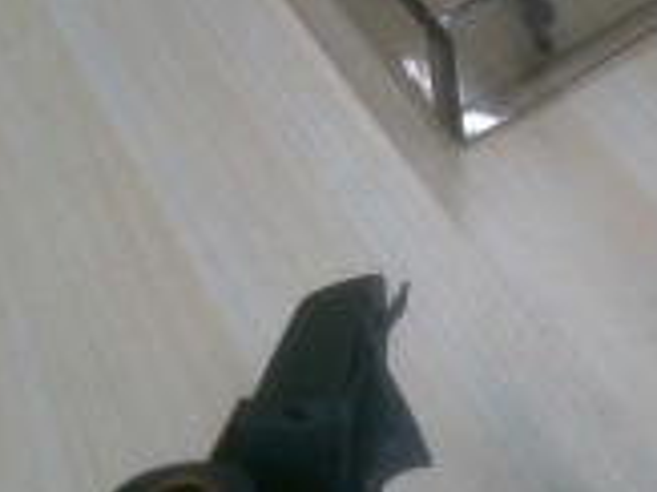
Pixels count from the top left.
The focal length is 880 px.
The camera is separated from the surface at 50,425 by 15 centimeters.
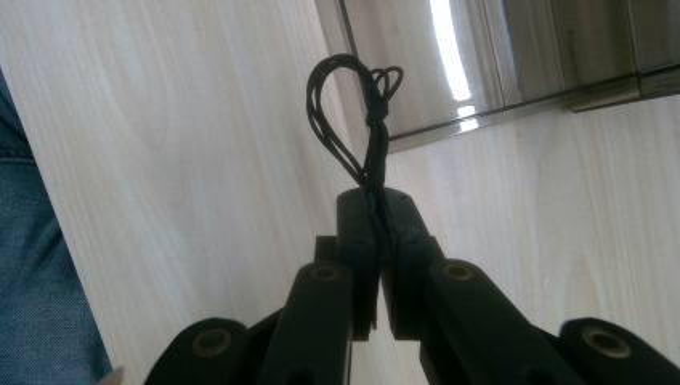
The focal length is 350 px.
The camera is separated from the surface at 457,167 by 17 centimeters.
